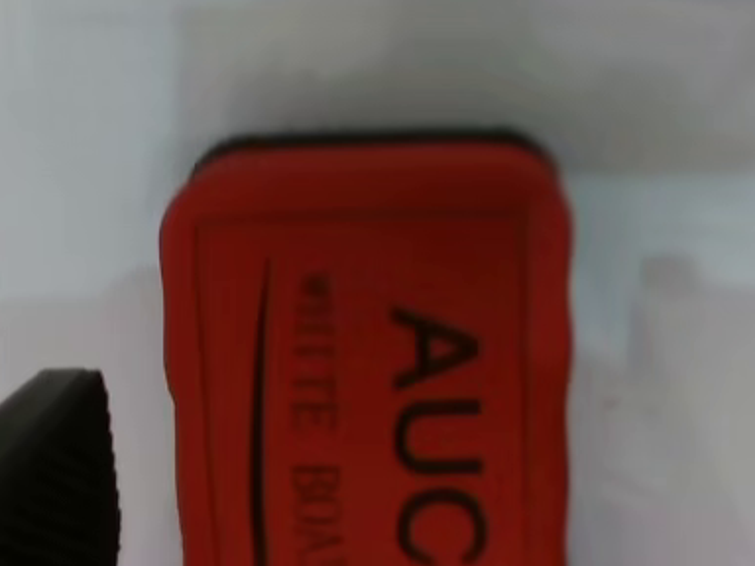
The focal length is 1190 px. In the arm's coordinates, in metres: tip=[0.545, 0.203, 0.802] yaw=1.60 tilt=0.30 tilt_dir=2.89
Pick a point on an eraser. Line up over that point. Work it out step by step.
Eraser: pixel (378, 358)
Going straight down, the gripper lands at: (430, 310)
Gap right in the picture: about -0.007 m
Gap up in the picture: about -0.006 m
Picture right, in the arm's axes = (cos(yaw), sin(yaw)) = (cos(1.60), sin(1.60)) = (-0.029, 1.000)
Picture up, in the arm's axes = (-sin(yaw), cos(yaw)) = (-1.000, -0.029)
Move = gap right * picture right + gap up * picture up = -0.007 * (-0.029, 1.000) + (-0.006) * (-1.000, -0.029) = (0.006, -0.007) m
New position = tip + move = (0.545, 0.203) + (0.006, -0.007) = (0.551, 0.196) m
Length of the move = sqrt(0.006^2 + (-0.007)^2) = 0.009 m
Already lined up (within 0.02 m)? 0.009 < 0.02, so yes
